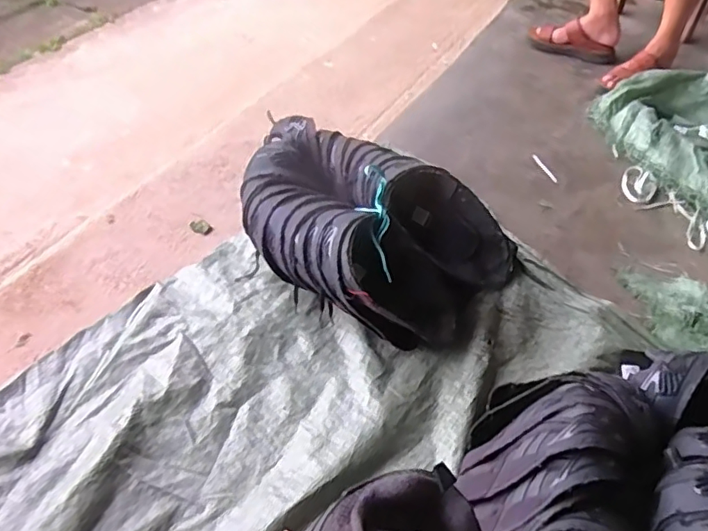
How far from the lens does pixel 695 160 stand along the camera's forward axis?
1243 mm

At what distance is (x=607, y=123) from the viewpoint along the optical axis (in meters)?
1.405

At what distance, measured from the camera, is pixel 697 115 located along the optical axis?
4.797 ft

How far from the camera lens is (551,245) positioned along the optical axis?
1.133 m

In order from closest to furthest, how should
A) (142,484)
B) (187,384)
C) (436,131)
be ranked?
(142,484), (187,384), (436,131)

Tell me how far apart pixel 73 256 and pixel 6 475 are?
0.466 m

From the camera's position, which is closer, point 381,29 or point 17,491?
point 17,491

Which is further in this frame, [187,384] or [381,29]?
[381,29]

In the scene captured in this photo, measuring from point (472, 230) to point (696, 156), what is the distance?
0.709 metres

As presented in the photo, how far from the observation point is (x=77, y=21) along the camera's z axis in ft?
7.187

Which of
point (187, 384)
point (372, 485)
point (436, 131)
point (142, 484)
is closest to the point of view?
point (372, 485)

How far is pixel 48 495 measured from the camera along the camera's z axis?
77.3cm

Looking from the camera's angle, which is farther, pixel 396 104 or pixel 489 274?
pixel 396 104

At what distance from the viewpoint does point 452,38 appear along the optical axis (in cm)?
186.6

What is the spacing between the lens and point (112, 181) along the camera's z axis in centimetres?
138.8

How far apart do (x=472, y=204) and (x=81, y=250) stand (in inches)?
31.13

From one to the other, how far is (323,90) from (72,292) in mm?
872

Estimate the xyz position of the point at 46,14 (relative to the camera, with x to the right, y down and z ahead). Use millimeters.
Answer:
(-1136, -936, 2185)

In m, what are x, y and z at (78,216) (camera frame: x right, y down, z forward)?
(-0.609, -0.109, 1.295)

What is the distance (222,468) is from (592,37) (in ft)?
5.342

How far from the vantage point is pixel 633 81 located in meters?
1.453

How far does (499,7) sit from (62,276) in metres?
1.725

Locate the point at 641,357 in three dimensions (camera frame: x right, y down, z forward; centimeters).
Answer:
(46.9, 15.0, 86.5)
